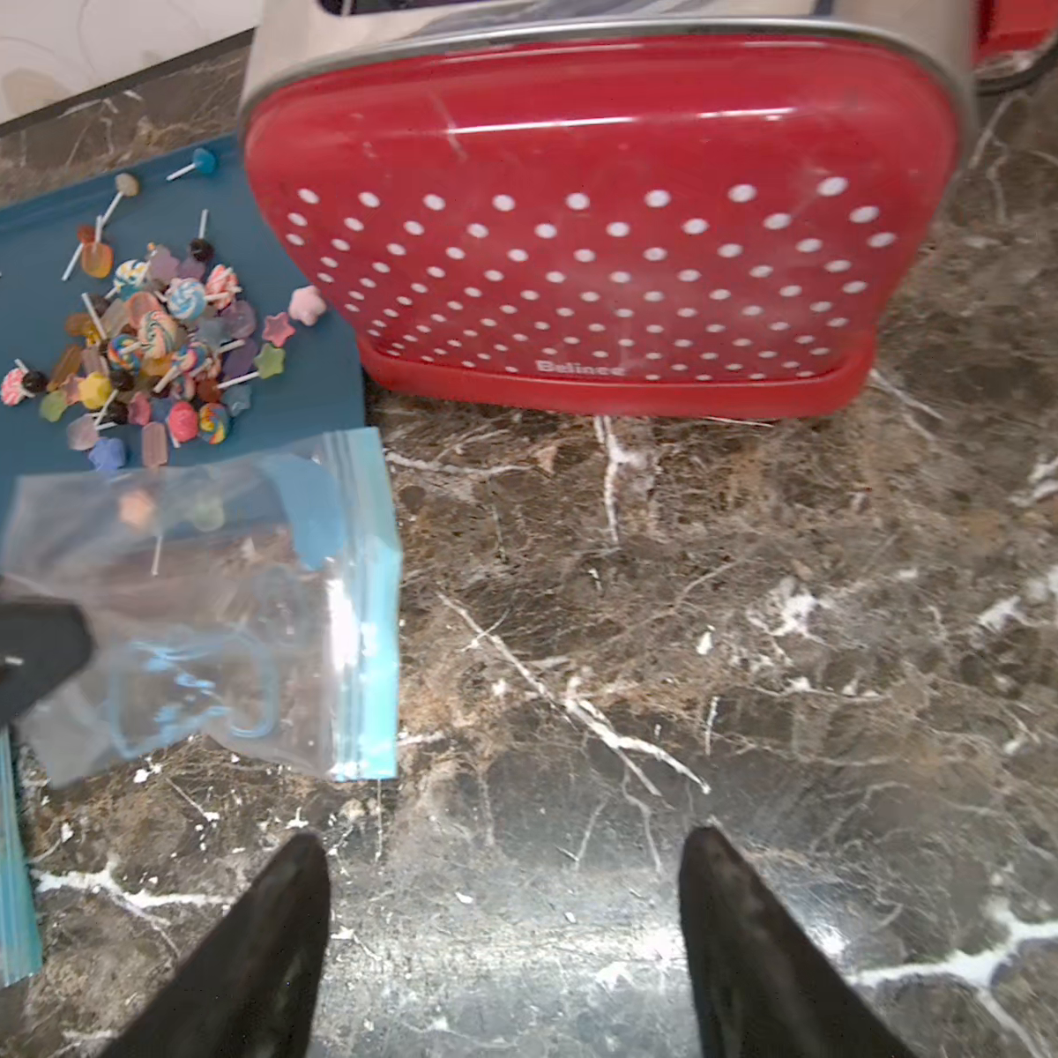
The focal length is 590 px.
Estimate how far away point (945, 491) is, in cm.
29.8
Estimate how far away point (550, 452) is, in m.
0.347
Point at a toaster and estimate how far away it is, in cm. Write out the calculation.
Pixel: (602, 207)
Opposite edges: (260, 208), (937, 208)
Span in the image = 937 - 260 = 677 px
True span ≈ 22.6 cm
Depth = focal length × true span / span in the image = 590 × 22.6 / 677 = 19.7 cm
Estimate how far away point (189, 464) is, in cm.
39.3
